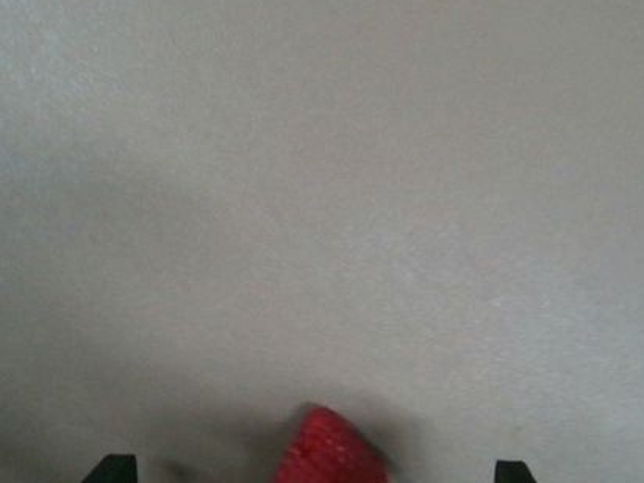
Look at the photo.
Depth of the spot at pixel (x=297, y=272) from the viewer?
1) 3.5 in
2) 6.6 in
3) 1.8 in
2) 6.6 in

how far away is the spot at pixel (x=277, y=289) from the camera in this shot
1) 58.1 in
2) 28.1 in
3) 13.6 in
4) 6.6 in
4) 6.6 in

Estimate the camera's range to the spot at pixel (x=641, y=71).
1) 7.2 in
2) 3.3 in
1) 7.2 in

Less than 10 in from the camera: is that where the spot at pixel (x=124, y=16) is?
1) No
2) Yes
2) Yes

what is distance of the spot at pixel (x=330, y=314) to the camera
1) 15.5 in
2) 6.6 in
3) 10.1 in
2) 6.6 in

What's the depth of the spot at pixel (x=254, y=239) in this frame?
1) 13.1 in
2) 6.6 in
2) 6.6 in

